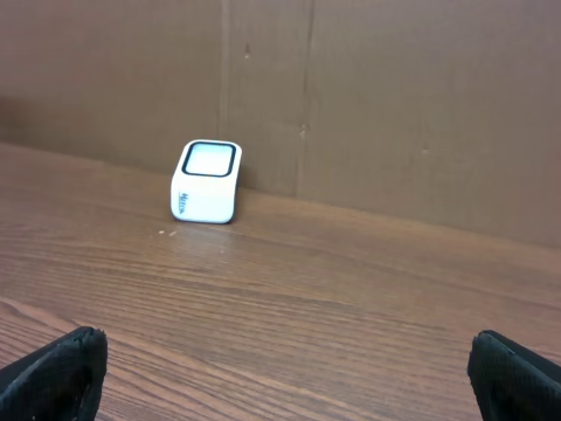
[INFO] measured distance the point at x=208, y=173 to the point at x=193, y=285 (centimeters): 18
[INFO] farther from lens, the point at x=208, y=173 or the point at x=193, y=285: point at x=208, y=173
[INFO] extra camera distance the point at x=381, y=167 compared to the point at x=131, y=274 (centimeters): 16
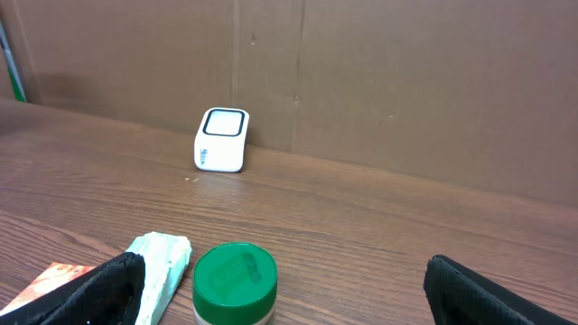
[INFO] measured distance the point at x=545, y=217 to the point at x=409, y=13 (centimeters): 42
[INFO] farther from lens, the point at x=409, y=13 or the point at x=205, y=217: point at x=409, y=13
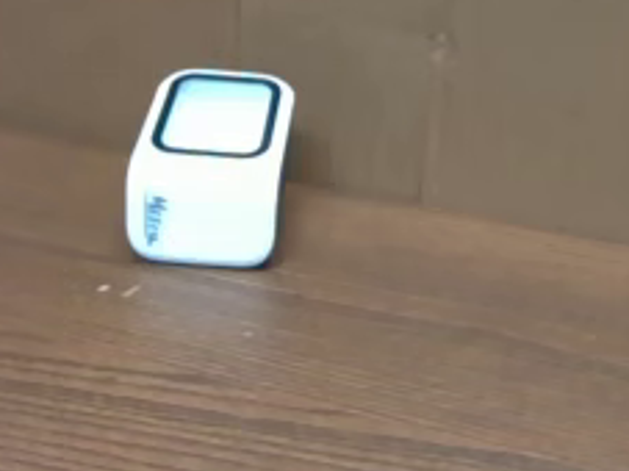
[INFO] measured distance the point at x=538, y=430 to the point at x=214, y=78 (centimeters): 31
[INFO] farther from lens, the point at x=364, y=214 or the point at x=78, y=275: point at x=364, y=214
